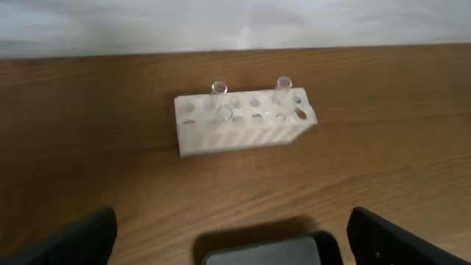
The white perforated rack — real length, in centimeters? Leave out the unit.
17.8
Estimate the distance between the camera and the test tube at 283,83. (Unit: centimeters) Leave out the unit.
30.0
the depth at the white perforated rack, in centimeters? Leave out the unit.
30.8
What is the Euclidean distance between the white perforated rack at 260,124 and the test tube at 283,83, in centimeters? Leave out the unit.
5.8
